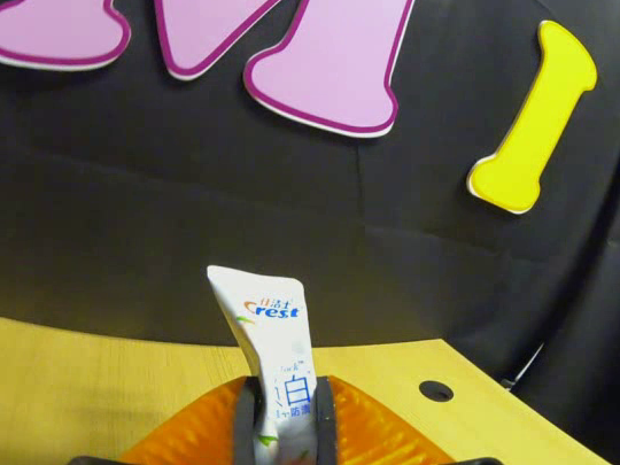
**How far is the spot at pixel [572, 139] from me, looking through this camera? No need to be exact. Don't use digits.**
four hundred thirty-six millimetres

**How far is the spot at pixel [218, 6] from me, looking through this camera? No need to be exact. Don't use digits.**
two hundred twenty-five millimetres

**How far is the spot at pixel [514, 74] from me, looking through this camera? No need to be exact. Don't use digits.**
three hundred forty-seven millimetres

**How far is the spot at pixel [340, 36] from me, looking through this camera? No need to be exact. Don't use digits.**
two hundred seventy-two millimetres

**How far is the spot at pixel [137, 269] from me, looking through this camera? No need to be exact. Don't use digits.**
three hundred twenty-five millimetres

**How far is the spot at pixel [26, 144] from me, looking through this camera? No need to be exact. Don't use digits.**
two hundred twenty-four millimetres

